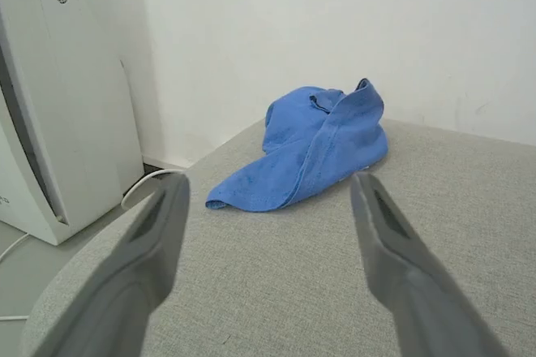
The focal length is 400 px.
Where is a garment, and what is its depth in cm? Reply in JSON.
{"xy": [323, 143], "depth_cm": 41.4}
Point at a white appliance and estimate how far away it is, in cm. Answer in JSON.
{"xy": [3, 49], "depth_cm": 71.5}
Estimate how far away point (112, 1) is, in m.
1.015
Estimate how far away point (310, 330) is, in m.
0.277
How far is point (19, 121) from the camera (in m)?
0.778
